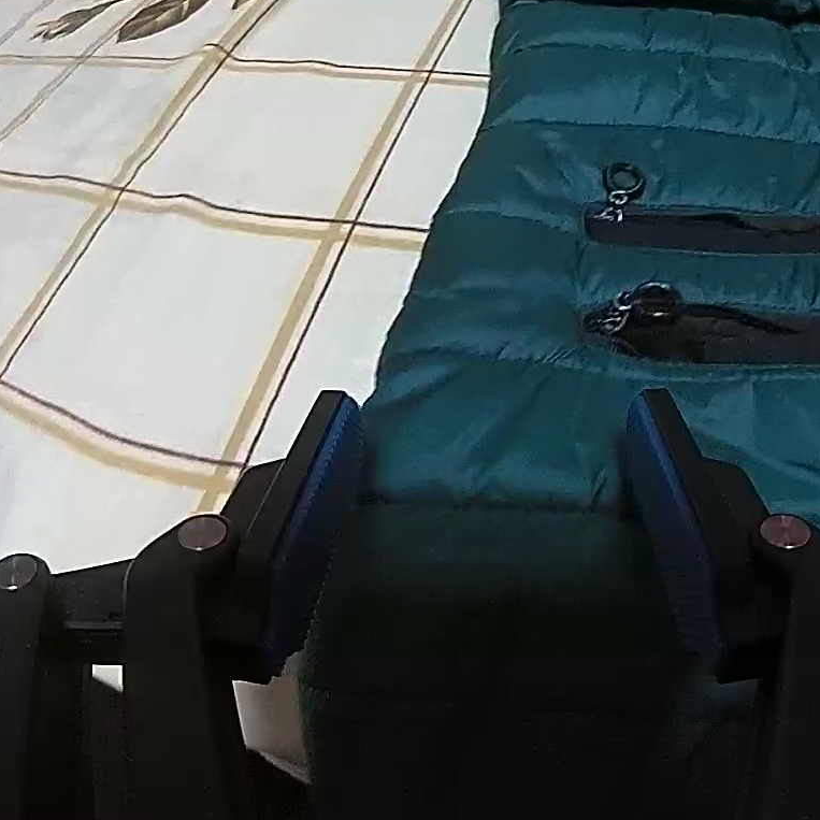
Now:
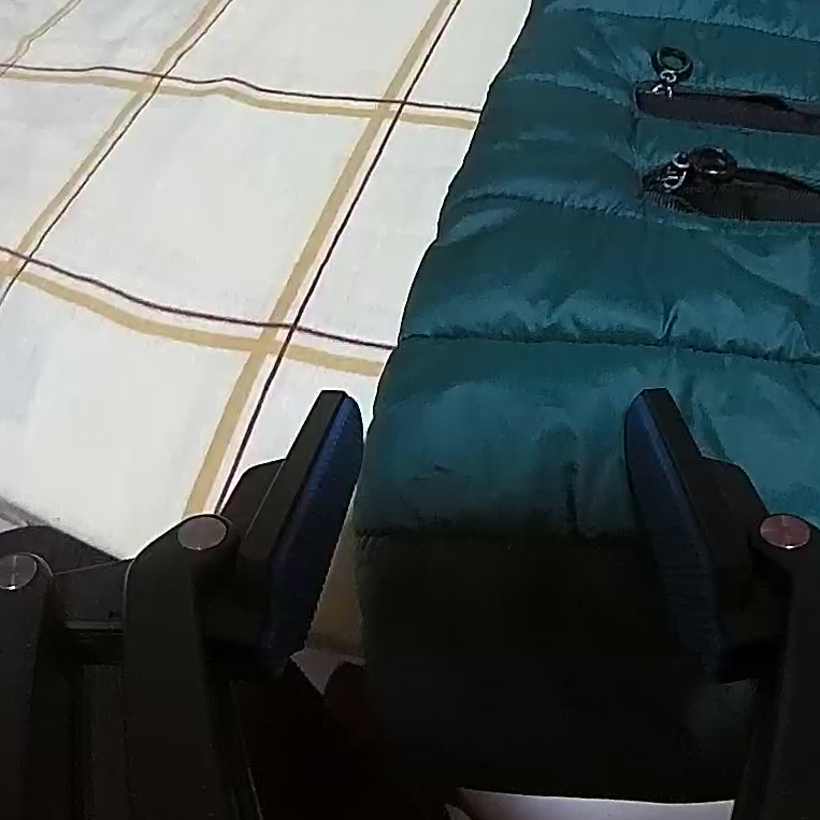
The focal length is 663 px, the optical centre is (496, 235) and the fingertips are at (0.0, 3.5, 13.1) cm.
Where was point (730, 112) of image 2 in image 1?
[682, 234]
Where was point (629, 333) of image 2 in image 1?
[556, 500]
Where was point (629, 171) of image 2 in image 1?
[570, 313]
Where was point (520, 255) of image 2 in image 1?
[453, 415]
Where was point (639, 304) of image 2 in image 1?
[569, 468]
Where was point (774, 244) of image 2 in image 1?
[716, 392]
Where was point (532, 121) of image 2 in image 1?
[473, 262]
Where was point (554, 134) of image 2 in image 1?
[493, 277]
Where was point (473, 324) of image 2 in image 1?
[402, 489]
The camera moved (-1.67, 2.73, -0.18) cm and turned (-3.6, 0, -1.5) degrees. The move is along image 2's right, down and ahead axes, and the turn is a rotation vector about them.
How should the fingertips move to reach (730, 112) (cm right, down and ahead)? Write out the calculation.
In image 1: (682, 234)
Lens distortion: too large to triangulate
Depth ≈ 19.4 cm
Right of the camera ≈ 7.2 cm
Down from the camera ≈ -3.8 cm
From the fingertips = (right, down, depth) - fingertips = (7.2, -3.8, 19.4) - (0.0, 3.5, 13.1) = (7.2, -7.3, 6.3) cm
Between the fingers? no
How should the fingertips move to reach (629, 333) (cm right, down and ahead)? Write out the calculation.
In image 1: (556, 500)
Lens distortion: too large to triangulate
Depth ≈ 13.8 cm
Right of the camera = (x - centre x) × depth / focal length = (629 - 496) × 13.8 / 663 = 2.8 cm
Down from the camera = (y - centre y) × depth / focal length = (333 - 235) × 13.8 / 663 = 2.0 cm
From the fingertips = (right, down, depth) - fingertips = (2.8, 2.0, 13.8) - (0.0, 3.5, 13.1) = (2.8, -1.5, 0.7) cm
Between the fingers? maybe
